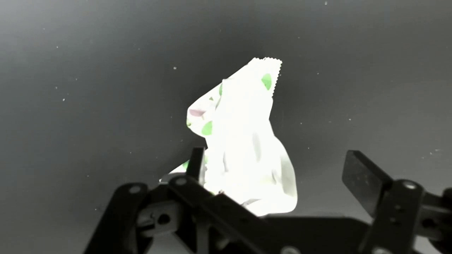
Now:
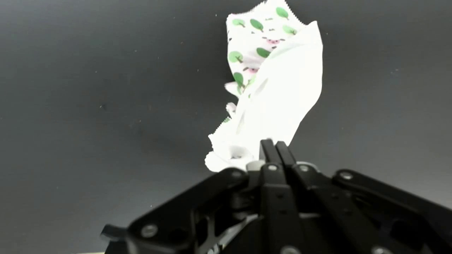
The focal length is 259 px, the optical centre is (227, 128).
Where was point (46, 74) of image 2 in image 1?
[32, 183]
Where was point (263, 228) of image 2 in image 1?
on the gripper
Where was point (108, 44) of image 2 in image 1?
[99, 149]
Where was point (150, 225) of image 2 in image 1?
on the gripper
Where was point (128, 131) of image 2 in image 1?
hidden
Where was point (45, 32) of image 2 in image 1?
[28, 143]
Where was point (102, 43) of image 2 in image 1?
[92, 149]
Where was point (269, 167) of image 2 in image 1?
on the gripper
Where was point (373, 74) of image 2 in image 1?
[408, 156]
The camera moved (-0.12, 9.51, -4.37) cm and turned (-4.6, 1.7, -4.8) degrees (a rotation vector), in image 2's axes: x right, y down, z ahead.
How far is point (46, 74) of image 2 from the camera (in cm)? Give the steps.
Same point in image 1: (32, 183)
Lens distortion: small
Without the rotation = (32, 183) rotated by (4.6, -1.7, 4.8) degrees = (19, 146)
Disparity in y = 146 - 74 = 72 px
Pixels from centre = 146 - 128 = 18 px
Depth = (focal length * move down - pixels from centre * move ahead) / disparity = (259 * 9.51 - 18 * (-4.37)) / 72 = (2463.09 - (-78.66)) / 72 = 2541.75 / 72 = 35.3 cm
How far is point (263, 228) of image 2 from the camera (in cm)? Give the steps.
Same point in image 1: it moves with the camera, so can't triangulate
Estimated depth ~ 8.7 cm
